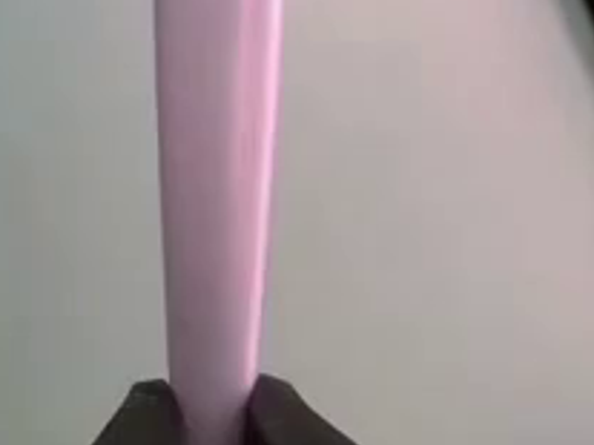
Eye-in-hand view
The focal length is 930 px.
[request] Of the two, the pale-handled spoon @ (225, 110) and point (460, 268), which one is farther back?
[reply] point (460, 268)
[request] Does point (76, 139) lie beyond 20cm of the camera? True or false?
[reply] true
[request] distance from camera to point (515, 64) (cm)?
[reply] around 41.1cm
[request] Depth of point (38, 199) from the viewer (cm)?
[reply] around 26.7cm
